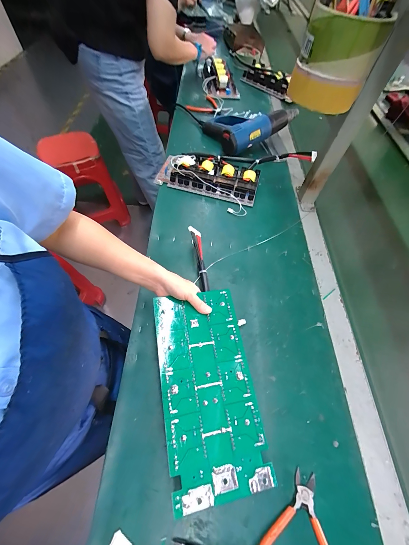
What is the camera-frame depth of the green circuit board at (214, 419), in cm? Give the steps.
Edge pixels: (202, 291), (230, 501)
True size across the line of sight ~ 32.5 cm
Size in the image = sqrt((230 - 202)**2 + (501 - 291)**2) = 212 px
Focal length ~ 230 px
Depth = focal length * true size / size in the image = 230 * 32.5 / 212 = 35.3 cm
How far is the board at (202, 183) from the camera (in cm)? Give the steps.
Edge pixels: (164, 162), (258, 186)
True size across the line of sight ~ 27.2 cm
Size in the image = sqrt((258 - 164)**2 + (186 - 162)**2) = 97 px
Depth = focal length * true size / size in the image = 230 * 27.2 / 97 = 64.5 cm
